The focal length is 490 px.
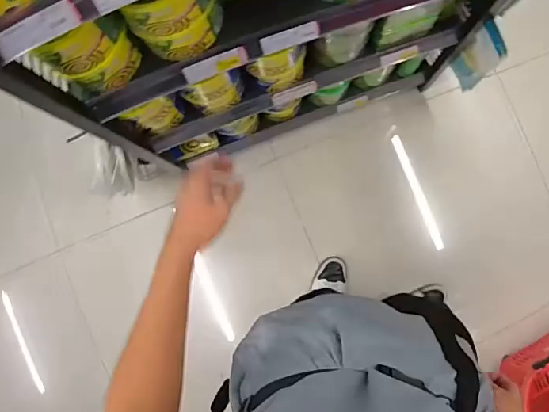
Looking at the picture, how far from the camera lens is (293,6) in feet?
2.95

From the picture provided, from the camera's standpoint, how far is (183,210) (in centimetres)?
54.3

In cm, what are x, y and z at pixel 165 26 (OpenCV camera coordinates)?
(-14.7, -22.8, 59.0)

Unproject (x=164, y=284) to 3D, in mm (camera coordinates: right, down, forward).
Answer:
(-115, 82, 493)

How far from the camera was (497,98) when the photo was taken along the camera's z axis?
57.18 inches

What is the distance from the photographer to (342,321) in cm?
54.8

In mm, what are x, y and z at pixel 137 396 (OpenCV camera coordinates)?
(-132, 178, 420)

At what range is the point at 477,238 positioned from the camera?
1.67 m

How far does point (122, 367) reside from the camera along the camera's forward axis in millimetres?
434

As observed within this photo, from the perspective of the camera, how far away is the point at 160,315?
1.538 feet

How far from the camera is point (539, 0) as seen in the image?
4.518ft

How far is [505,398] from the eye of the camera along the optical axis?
0.59 m
